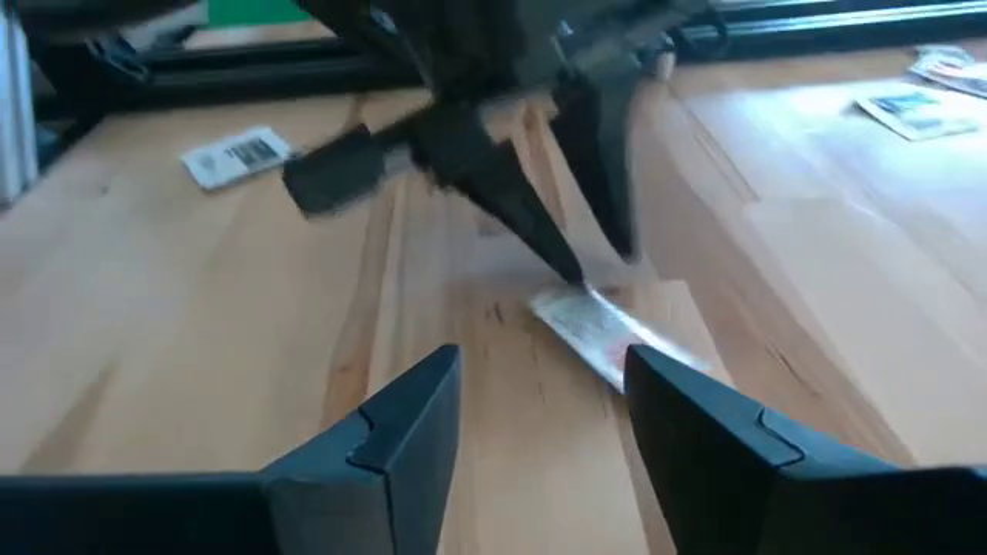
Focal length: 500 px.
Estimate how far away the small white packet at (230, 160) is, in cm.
28.8
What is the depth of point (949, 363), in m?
0.177
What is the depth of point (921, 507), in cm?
4.0
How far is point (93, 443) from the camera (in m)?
0.174
